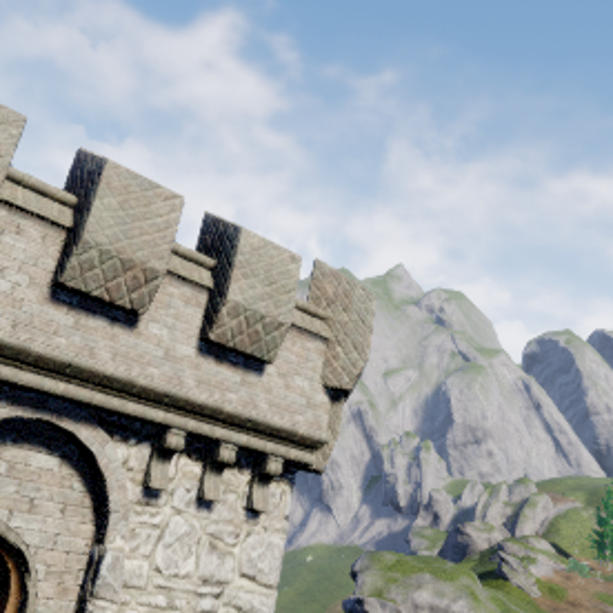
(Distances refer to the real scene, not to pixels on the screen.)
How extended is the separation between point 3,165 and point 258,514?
6937 millimetres

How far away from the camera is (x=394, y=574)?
58.3 m

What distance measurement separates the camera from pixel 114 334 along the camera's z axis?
10019 mm

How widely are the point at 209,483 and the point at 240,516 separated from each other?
3.08ft

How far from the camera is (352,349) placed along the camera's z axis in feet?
42.5

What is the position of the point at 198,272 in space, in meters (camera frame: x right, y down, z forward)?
(-1.70, -0.61, 11.09)

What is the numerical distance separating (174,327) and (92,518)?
2818 millimetres

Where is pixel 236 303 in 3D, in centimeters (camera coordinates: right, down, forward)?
(-109, -13, 1094)

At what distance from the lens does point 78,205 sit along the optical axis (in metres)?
9.62

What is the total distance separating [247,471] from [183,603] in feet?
6.75

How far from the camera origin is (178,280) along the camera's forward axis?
10.8 meters

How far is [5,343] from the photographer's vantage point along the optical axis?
8898 millimetres

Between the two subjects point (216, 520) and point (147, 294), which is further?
point (216, 520)

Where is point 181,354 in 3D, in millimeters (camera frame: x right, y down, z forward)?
(-1893, 618, 10789)

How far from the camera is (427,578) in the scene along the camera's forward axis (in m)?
57.2

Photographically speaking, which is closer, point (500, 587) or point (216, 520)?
point (216, 520)

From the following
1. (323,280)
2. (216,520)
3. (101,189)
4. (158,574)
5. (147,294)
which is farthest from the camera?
(323,280)

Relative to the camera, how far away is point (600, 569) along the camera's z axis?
79842 millimetres

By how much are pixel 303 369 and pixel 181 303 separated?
107 inches

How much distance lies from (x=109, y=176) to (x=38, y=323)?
2.13 m

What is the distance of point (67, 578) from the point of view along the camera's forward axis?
1023cm

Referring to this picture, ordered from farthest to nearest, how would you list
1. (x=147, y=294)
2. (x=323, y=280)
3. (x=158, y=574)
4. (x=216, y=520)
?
(x=323, y=280) → (x=216, y=520) → (x=158, y=574) → (x=147, y=294)

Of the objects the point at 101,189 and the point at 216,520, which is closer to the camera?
the point at 101,189
